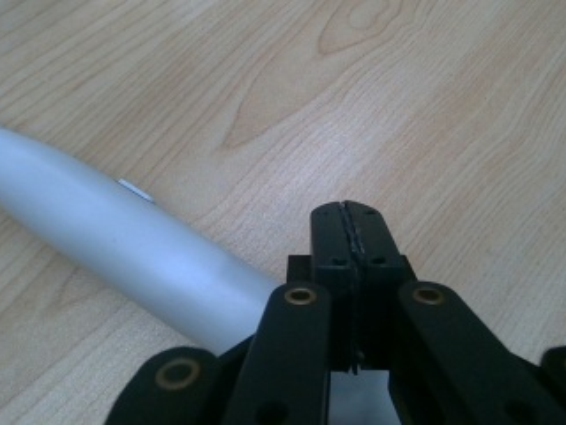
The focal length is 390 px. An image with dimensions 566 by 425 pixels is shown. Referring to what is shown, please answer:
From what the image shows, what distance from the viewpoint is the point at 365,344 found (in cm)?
7.9

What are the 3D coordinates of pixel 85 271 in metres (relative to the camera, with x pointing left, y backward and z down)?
(0.059, -0.118, 0.018)

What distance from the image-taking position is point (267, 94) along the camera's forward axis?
14.4 cm

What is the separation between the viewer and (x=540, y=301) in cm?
12.2

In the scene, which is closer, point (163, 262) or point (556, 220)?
point (163, 262)

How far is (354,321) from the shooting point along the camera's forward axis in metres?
0.078

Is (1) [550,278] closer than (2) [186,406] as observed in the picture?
No

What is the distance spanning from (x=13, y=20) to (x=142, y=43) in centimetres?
4.8

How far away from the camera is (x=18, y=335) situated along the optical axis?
4.39 inches

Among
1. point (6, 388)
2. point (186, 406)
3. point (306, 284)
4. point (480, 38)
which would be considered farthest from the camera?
point (480, 38)

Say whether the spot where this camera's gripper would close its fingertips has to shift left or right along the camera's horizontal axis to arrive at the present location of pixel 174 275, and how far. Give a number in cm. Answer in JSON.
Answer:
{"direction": "left", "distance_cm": 4.4}

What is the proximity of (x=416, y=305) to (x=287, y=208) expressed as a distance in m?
0.068

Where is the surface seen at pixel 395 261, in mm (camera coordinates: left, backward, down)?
(-23, -78, 10)

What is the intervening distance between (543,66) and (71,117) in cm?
18.9

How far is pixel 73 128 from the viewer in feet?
0.443

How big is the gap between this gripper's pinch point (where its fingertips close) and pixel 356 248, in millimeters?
29

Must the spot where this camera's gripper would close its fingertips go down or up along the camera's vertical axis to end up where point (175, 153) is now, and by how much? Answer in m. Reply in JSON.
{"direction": "up", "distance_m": 0.028}

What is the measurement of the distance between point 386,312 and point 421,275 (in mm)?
52

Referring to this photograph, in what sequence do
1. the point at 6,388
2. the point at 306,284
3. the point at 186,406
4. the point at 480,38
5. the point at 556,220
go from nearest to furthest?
the point at 186,406 → the point at 306,284 → the point at 6,388 → the point at 556,220 → the point at 480,38

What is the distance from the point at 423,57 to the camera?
6.12 inches

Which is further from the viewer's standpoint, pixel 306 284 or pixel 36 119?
pixel 36 119

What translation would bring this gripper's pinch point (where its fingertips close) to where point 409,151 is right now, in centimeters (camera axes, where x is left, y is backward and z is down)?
(-3.1, -2.7, -3.0)

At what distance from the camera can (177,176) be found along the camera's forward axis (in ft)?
0.430

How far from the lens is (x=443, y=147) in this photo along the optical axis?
0.141 meters

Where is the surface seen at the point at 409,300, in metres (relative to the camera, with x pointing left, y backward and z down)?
(-0.023, -0.069, 0.016)

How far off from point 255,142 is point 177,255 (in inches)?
1.97
